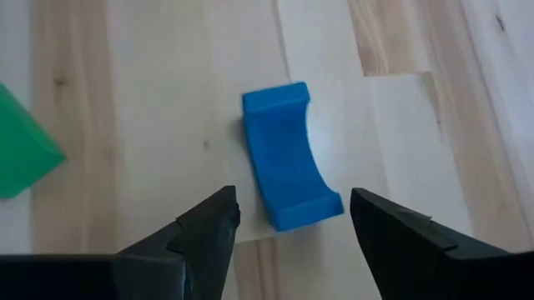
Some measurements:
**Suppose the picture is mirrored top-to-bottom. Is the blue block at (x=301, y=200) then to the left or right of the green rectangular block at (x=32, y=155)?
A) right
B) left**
A

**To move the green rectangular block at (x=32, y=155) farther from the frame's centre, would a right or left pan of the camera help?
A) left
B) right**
B

